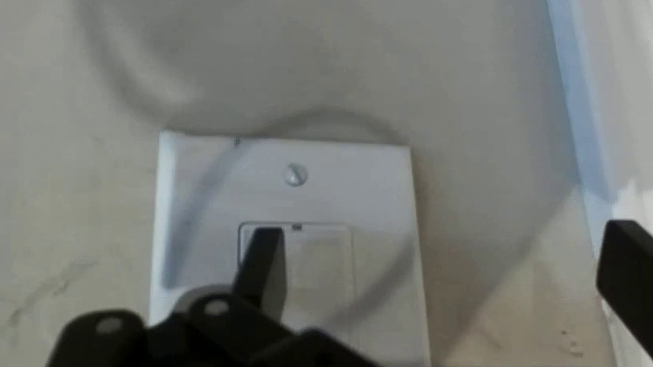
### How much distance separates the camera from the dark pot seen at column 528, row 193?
This image doesn't seem to have a dark pot in it.

### what depth is the white light switch seen at column 377, row 245 at
Estimated at 6.9 inches.

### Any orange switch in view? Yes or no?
No.

